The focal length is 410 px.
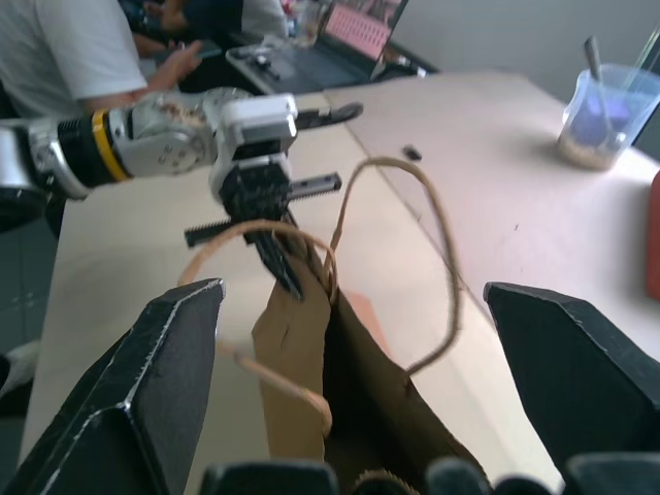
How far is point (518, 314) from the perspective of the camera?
3.58 inches

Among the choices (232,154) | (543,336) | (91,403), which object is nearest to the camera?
(91,403)

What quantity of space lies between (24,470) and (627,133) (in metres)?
0.680

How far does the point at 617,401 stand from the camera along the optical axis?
0.063m

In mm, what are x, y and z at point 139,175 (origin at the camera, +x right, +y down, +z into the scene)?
(-150, -58, 328)

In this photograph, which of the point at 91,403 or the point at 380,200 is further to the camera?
the point at 380,200

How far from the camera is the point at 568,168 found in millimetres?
575

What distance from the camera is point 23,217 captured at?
0.305 meters

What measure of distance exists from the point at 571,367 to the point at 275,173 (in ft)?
0.762

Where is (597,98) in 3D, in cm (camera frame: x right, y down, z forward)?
(36.3, -19.8, 53.2)

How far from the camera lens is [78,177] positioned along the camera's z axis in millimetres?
312

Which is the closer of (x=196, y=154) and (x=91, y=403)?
(x=91, y=403)

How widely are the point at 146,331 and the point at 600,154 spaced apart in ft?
2.149

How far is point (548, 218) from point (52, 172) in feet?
1.683

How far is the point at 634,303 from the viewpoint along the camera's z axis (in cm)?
40.2

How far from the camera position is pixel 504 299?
0.097 meters

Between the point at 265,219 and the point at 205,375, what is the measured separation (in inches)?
7.88

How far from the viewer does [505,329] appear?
0.316 feet

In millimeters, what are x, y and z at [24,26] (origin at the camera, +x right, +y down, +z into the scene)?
(-585, -433, 784)

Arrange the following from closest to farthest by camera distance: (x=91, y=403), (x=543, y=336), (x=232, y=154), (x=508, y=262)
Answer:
(x=91, y=403) → (x=543, y=336) → (x=232, y=154) → (x=508, y=262)

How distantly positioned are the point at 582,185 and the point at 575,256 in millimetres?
158

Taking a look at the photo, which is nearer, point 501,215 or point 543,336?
point 543,336

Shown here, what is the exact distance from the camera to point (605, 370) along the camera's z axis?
65 millimetres
